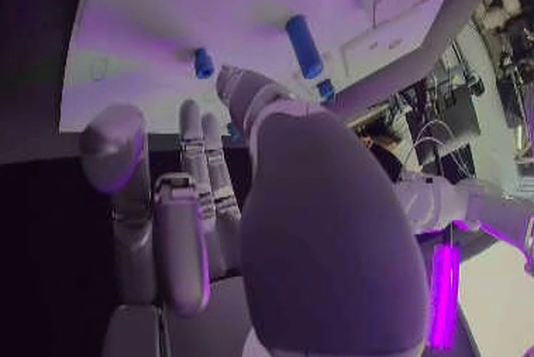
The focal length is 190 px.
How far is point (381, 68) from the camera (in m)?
0.32
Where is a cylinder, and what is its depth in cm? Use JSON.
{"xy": [310, 64], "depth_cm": 11.9}
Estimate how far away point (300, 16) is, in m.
0.12
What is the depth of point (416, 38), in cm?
22.8
